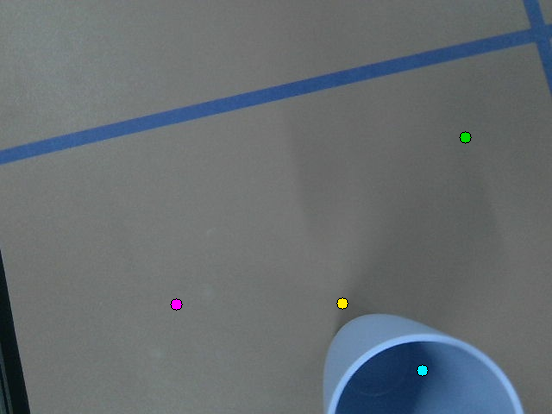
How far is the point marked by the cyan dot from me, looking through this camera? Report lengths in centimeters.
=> 25.3 centimeters
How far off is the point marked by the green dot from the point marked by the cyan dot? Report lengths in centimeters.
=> 15.7 centimeters
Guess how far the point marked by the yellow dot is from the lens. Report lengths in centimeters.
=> 27.2 centimeters
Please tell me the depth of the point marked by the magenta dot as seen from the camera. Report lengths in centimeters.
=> 27.7 centimeters
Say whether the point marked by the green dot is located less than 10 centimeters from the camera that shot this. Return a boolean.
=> False
